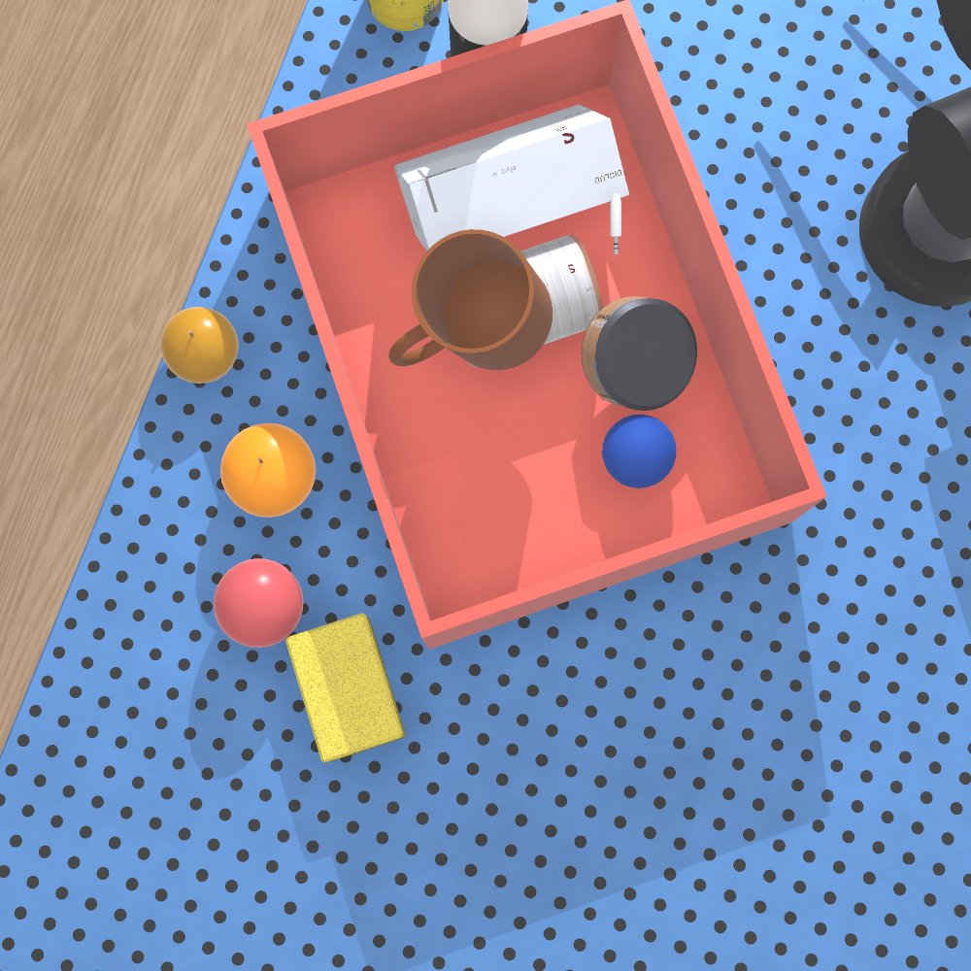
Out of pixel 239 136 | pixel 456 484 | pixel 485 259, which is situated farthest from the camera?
pixel 239 136

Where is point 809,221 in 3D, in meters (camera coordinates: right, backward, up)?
(0.263, -1.168, 0.214)

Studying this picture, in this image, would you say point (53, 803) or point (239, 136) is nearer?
point (53, 803)

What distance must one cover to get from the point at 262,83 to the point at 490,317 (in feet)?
3.87

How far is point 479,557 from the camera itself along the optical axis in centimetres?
111.7

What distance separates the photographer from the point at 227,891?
42.35 inches

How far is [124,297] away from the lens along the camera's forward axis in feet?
6.70

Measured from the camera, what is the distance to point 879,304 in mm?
1155

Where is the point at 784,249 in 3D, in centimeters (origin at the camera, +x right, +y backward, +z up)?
(24.2, -116.4, 19.2)

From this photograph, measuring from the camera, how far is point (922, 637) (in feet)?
3.63

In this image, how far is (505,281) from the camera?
1067mm

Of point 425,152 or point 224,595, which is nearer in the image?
point 224,595

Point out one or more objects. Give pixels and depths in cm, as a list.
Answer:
- ball (258, 603): 104.8 cm
- can (639, 352): 107.7 cm

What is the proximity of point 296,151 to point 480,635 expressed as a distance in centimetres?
39.9

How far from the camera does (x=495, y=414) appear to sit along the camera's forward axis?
1.14 m

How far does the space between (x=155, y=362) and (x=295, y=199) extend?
91.3 centimetres

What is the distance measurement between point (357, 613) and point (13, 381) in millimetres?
1099

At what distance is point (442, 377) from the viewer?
44.99 inches
